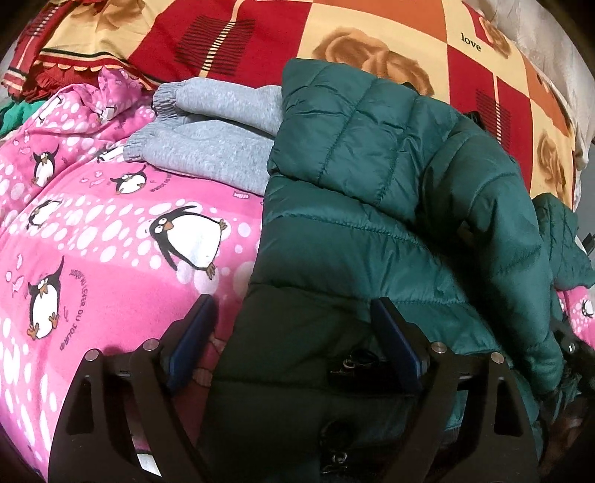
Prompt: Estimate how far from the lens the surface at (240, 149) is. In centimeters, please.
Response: 20.2 cm

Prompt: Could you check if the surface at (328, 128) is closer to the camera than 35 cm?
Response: Yes

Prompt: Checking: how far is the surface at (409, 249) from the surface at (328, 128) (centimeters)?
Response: 10.5 cm

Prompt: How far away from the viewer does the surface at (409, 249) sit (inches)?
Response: 5.2 in

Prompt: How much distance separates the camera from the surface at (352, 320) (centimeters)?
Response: 9.3 cm

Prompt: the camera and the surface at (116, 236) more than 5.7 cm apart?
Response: Yes

